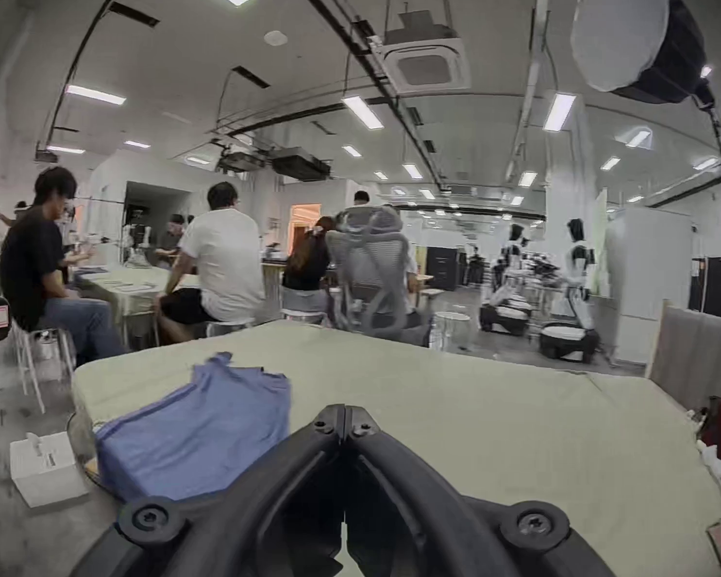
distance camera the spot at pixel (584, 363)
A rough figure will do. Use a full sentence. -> Relative to the camera, the spot at pixel (584, 363) sits at a depth of 2.3 metres.
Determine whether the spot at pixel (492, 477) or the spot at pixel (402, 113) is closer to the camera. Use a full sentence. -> From the camera's viewpoint, the closer of the spot at pixel (492, 477) and the spot at pixel (402, 113) is the spot at pixel (492, 477).
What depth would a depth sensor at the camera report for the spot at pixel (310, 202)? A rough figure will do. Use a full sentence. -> The estimated depth of the spot at pixel (310, 202) from the camera is 7.5 metres.
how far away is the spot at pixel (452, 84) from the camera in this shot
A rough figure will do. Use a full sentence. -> Looking through the camera, the spot at pixel (452, 84) is about 2.8 metres away.
